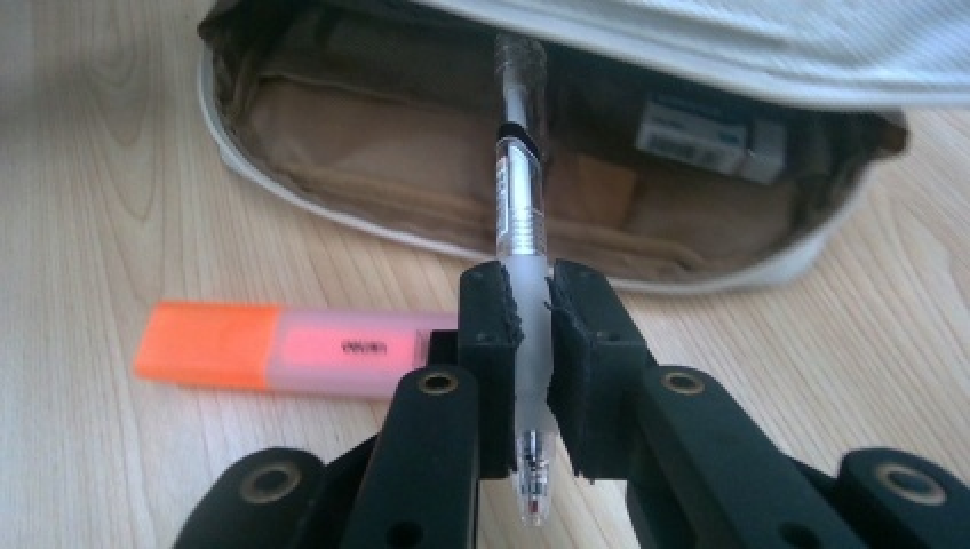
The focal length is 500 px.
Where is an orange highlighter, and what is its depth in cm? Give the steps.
Position in the image: (287, 348)
Endpoints: (291, 392), (295, 312)
Apparent size = sqrt((295 - 291)**2 + (392 - 312)**2) = 80 px
True size ~ 2.3 cm
Distance from the camera = focal length * true size / apparent size = 500 * 2.3 / 80 = 14.4 cm
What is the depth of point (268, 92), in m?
0.197
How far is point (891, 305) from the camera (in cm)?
14.5
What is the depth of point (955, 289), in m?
0.145
